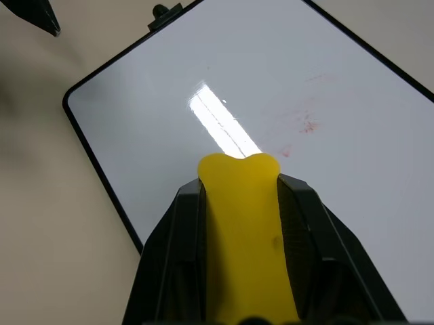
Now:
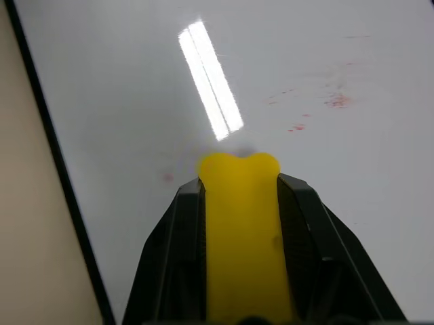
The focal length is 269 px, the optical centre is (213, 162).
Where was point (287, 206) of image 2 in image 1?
on the gripper
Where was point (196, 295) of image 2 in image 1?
on the gripper
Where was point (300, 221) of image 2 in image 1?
on the gripper
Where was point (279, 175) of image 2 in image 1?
on the gripper
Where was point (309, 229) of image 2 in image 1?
on the gripper
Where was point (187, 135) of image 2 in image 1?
hidden
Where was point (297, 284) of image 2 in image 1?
on the gripper
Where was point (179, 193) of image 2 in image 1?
on the gripper
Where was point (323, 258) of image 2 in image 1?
on the gripper
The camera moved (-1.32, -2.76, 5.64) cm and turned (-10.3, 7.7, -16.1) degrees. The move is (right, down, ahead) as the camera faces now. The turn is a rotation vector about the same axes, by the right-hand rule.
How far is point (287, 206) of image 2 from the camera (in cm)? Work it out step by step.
In image 1: it moves with the camera, so can't triangulate
Depth by eye ≈ 8.1 cm
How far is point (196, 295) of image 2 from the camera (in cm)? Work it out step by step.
In image 1: it moves with the camera, so can't triangulate
Depth by eye ≈ 6.3 cm
